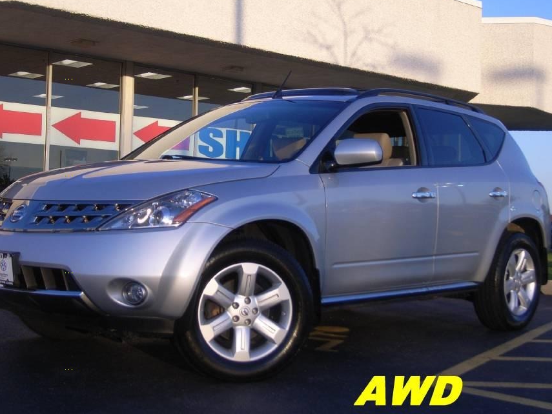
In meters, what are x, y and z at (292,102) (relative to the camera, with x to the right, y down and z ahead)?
(0.11, -0.73, 5.63)

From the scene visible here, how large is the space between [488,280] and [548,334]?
736 mm

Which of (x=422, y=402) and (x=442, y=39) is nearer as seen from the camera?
(x=422, y=402)

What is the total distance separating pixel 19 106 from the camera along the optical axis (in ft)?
48.5

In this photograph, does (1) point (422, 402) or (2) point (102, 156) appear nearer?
(1) point (422, 402)

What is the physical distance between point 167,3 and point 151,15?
408 mm

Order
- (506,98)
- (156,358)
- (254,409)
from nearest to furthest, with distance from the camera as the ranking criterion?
(254,409)
(156,358)
(506,98)

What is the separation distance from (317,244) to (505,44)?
18892mm

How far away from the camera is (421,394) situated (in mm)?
4298

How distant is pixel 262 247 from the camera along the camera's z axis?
4.42m

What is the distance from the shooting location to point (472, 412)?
3984 mm

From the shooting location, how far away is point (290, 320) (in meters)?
4.49

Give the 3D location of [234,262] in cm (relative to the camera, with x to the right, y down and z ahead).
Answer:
(-22, 30, 432)

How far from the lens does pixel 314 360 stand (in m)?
5.07

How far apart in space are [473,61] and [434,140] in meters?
14.5

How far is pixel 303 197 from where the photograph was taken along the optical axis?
186 inches

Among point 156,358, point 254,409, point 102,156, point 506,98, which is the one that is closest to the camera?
point 254,409

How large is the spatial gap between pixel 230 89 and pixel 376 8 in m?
3.75

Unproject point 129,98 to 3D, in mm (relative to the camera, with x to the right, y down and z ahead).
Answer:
(-2947, -2174, 16317)

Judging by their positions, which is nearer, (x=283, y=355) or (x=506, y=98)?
(x=283, y=355)

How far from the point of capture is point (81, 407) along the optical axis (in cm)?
383

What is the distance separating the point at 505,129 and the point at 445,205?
153cm

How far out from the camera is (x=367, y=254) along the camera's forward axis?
5108mm
